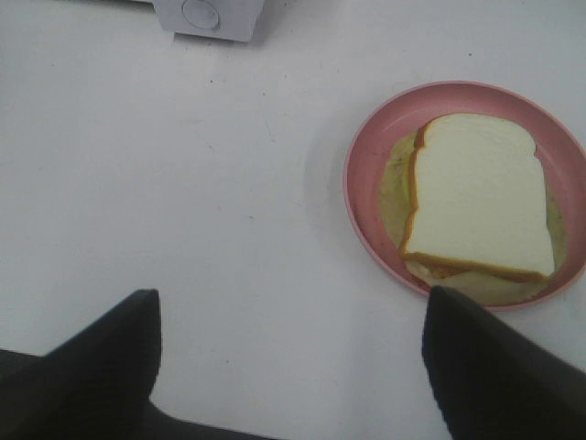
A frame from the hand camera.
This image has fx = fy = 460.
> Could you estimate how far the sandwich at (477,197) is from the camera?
around 352 mm
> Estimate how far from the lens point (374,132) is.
around 416 mm
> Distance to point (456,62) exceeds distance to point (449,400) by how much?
around 363 mm
